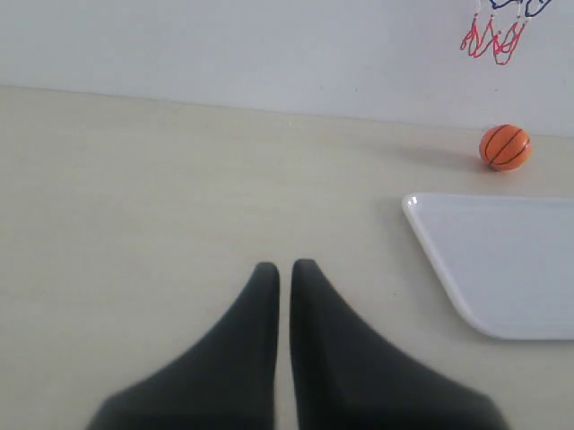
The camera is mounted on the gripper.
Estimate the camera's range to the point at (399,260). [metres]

0.42 metres

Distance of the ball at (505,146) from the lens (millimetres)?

576 millimetres

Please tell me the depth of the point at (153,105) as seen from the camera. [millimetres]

678 millimetres

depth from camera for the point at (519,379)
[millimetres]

324 millimetres

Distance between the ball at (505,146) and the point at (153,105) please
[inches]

20 inches

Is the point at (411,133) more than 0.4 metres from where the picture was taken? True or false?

true

